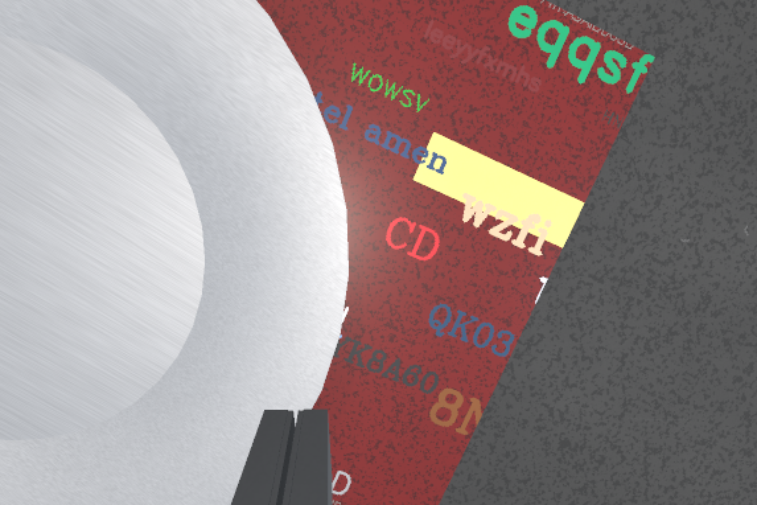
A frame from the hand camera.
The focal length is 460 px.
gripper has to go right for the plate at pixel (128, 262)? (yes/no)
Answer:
no
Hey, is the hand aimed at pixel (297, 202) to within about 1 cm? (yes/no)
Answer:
no
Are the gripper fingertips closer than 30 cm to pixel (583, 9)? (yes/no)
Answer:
yes
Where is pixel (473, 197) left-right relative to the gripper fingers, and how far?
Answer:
right: 6 cm
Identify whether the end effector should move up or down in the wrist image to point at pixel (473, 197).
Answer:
up
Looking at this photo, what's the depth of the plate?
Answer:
18 cm
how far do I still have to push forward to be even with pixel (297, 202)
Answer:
9 cm
